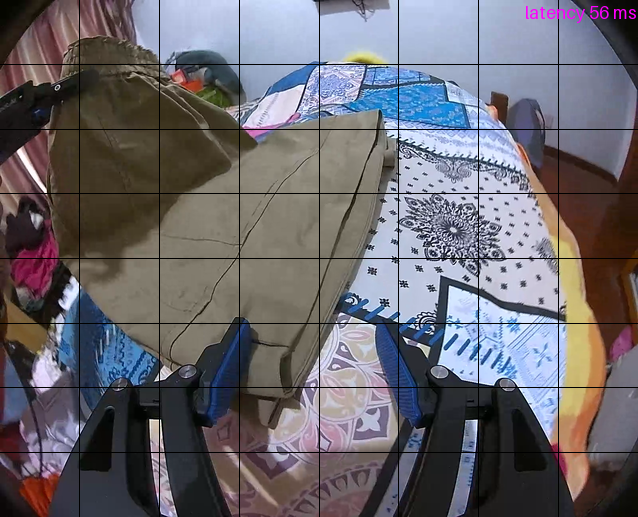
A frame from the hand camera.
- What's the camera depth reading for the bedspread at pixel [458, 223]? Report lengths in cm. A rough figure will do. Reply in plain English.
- The range from the camera to the bedspread at pixel [458, 223] is 20 cm.
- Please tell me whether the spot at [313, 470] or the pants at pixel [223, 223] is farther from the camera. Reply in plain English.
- Comparing the pants at pixel [223, 223] and the spot at [313, 470], the more distant object is the pants at pixel [223, 223].
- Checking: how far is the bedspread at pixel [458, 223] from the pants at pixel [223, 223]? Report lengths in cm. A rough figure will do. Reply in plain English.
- The estimated distance from the pants at pixel [223, 223] to the bedspread at pixel [458, 223] is 21 cm.
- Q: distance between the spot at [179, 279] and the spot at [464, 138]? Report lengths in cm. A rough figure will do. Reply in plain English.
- The real-world distance between the spot at [179, 279] and the spot at [464, 138] is approximately 40 cm.
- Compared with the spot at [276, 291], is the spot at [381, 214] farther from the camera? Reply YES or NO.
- YES.
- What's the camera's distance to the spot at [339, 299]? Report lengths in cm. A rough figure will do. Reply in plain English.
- The distance between the camera and the spot at [339, 299] comes out to 14 cm.
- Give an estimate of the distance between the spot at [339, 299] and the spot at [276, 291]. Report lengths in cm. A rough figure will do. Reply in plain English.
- The actual distance between the spot at [339, 299] and the spot at [276, 291] is close to 4 cm.
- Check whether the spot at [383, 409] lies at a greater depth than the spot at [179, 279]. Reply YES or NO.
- NO.
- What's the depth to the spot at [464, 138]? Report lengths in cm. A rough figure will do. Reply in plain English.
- From where the picture was taken, the spot at [464, 138] is about 29 cm away.
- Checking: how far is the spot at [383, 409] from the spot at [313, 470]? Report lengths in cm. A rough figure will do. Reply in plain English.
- A string stretched from the spot at [383, 409] to the spot at [313, 470] would measure 5 cm.
